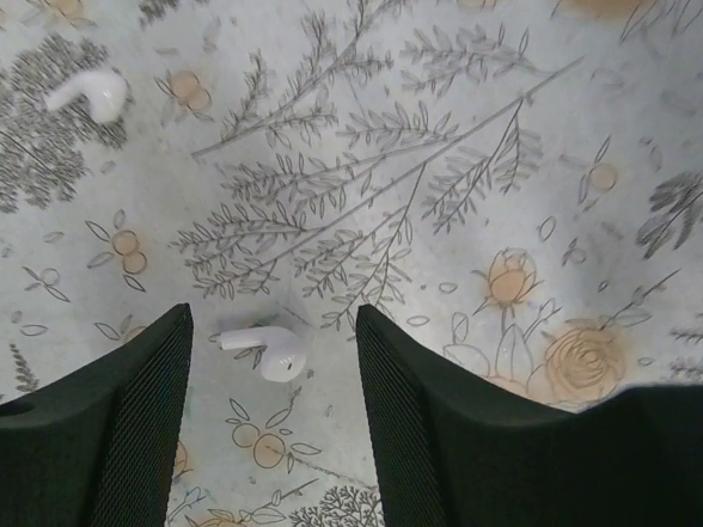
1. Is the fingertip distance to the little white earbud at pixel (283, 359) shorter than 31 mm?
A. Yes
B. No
B. No
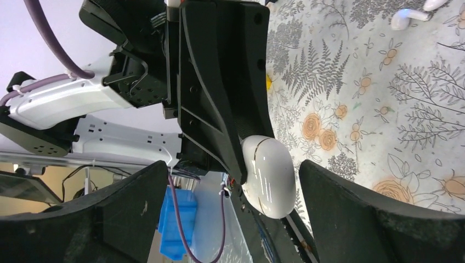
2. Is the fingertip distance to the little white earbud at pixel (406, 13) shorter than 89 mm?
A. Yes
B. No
B. No
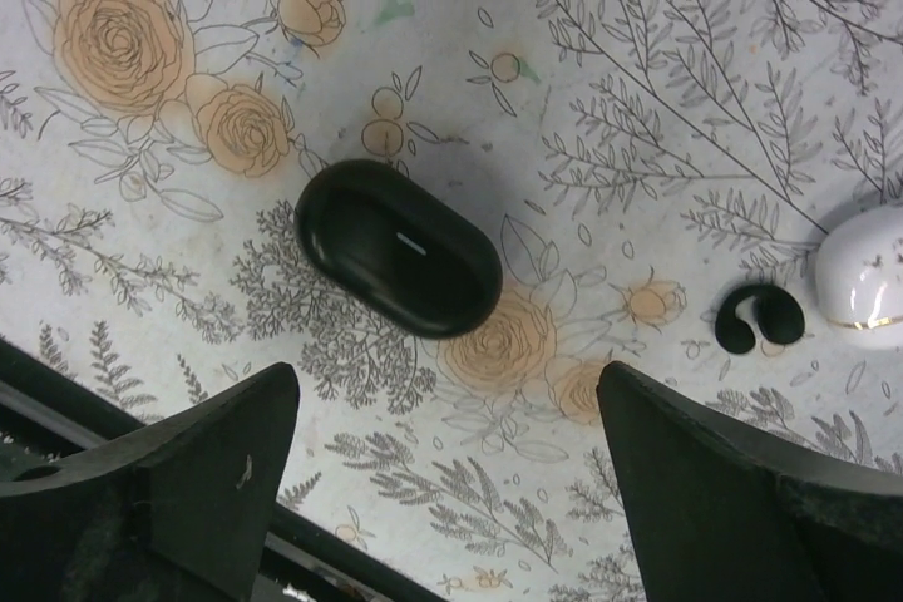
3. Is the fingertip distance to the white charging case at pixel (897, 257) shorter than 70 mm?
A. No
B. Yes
A. No
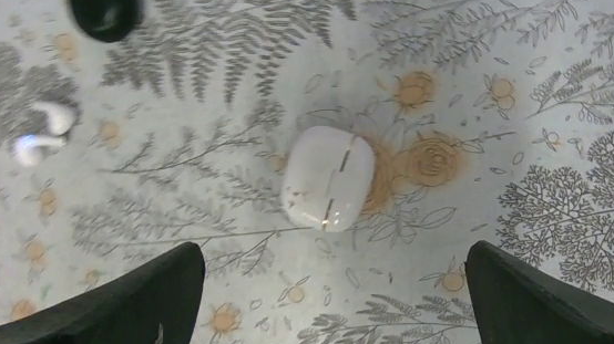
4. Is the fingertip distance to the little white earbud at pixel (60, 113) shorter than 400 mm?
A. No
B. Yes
B. Yes
